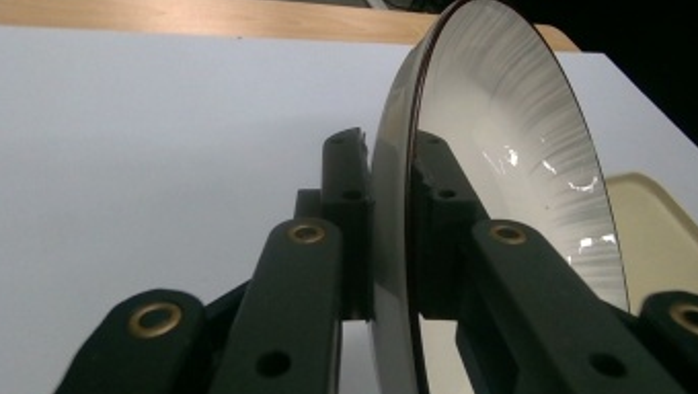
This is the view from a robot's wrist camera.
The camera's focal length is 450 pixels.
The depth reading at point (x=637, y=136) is 571 millimetres.
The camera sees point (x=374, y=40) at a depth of 531 millimetres.
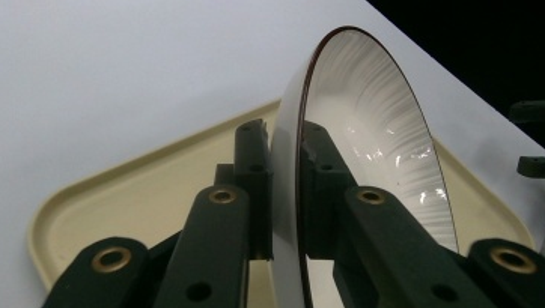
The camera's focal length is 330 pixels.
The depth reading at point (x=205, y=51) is 350 millimetres.
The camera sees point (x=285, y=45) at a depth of 409 millimetres.
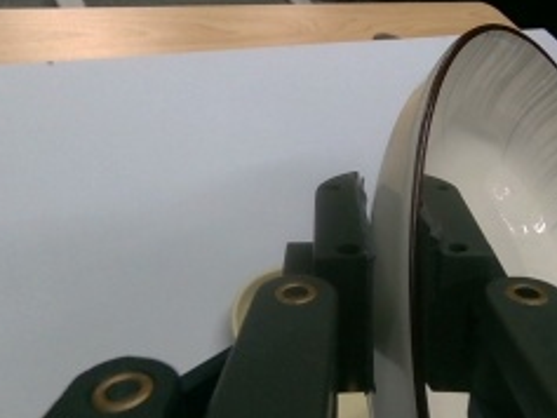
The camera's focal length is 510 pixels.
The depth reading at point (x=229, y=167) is 356 millimetres.
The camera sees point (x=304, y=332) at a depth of 68 millimetres.
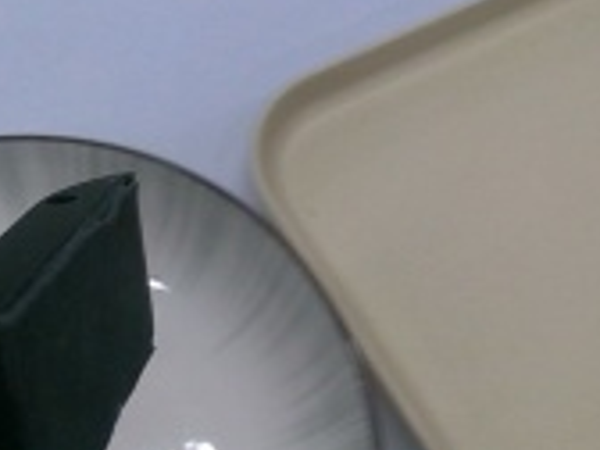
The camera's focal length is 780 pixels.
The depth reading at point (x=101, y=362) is 92 millimetres.
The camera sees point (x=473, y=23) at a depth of 260 millimetres.
